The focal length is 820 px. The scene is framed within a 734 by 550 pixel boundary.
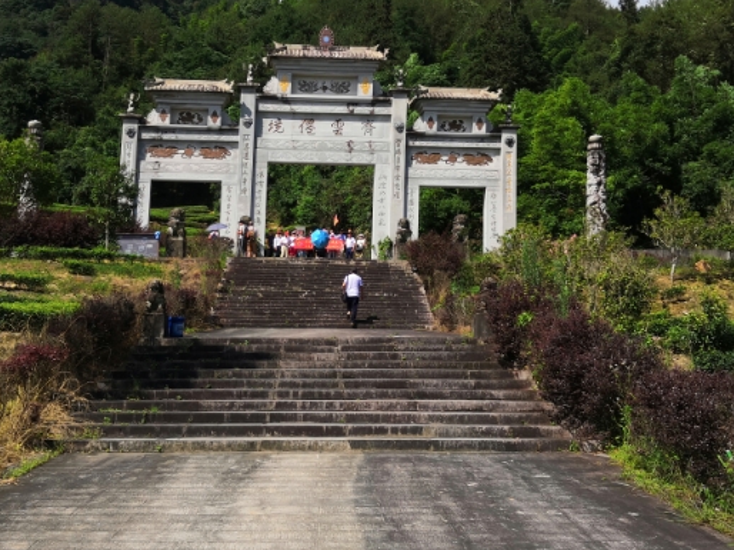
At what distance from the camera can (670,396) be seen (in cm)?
669

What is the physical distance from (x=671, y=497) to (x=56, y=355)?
6.19m

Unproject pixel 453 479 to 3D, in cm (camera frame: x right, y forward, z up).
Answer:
(70, 695, -168)

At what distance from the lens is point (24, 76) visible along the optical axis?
4688cm

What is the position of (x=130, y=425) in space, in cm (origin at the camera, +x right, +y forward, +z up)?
(-253, 877, -160)

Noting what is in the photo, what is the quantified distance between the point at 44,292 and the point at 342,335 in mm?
7854

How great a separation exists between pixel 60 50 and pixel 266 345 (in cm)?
5166

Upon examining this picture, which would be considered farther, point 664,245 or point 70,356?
point 664,245

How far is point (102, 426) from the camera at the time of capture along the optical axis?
8.64 m

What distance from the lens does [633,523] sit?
19.0 ft

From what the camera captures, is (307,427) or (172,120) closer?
(307,427)

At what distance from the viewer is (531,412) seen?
9356mm

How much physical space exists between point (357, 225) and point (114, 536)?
112 ft

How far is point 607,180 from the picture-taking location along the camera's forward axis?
35273mm

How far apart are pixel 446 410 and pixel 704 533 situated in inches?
159

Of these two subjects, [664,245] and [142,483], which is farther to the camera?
[664,245]

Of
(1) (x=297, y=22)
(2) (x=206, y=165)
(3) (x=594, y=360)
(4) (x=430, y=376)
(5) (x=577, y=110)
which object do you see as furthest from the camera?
(1) (x=297, y=22)

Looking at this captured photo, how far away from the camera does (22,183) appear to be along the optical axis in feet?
78.7

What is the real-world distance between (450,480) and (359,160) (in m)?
21.5

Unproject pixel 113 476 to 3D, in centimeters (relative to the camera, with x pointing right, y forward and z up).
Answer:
(-214, 694, -169)

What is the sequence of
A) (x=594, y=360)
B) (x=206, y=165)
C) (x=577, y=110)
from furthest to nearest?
(x=577, y=110)
(x=206, y=165)
(x=594, y=360)

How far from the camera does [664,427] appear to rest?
6.63 m

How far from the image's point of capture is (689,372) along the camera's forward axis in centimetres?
723
